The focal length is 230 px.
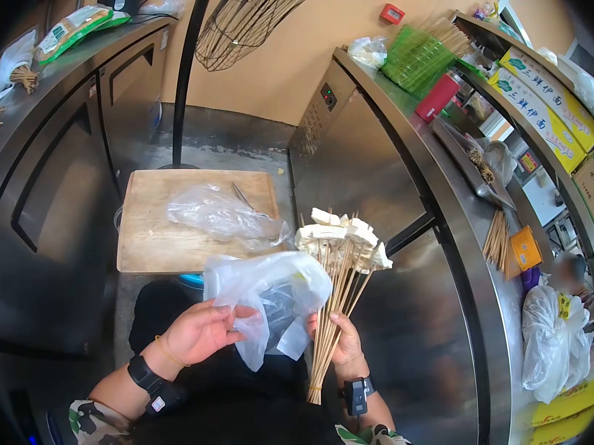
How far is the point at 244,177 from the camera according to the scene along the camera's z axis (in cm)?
72.9

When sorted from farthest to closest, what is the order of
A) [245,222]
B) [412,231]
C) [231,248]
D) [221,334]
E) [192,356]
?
[231,248]
[245,222]
[412,231]
[221,334]
[192,356]

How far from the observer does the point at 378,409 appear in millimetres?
282

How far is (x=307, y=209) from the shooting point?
990 mm

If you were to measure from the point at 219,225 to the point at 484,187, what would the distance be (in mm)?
619

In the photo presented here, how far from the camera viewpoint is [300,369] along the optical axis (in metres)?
0.439

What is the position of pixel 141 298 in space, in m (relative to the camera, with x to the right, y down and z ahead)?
(-0.391, 0.187, 0.452)

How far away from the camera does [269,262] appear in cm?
31.4

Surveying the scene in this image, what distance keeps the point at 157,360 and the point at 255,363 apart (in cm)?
17.2

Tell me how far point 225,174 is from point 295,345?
0.563 meters

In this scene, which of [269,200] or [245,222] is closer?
[245,222]

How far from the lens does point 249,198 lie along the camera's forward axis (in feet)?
2.309

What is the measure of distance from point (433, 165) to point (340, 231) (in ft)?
0.892

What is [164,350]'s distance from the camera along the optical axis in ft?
0.732

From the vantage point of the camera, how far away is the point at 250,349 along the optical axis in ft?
1.081

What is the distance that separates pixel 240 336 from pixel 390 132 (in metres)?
0.582

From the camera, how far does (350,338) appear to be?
35.1 cm

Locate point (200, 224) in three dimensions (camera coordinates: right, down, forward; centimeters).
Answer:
(-22.3, 0.4, 49.9)

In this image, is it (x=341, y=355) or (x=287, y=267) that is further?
(x=341, y=355)

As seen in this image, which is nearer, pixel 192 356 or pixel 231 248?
pixel 192 356

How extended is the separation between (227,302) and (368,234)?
0.273 meters

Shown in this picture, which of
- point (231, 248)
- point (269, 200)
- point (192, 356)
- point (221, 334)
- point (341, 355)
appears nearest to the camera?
point (192, 356)

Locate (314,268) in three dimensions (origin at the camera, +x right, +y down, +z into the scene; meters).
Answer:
(0.024, 0.062, 0.300)
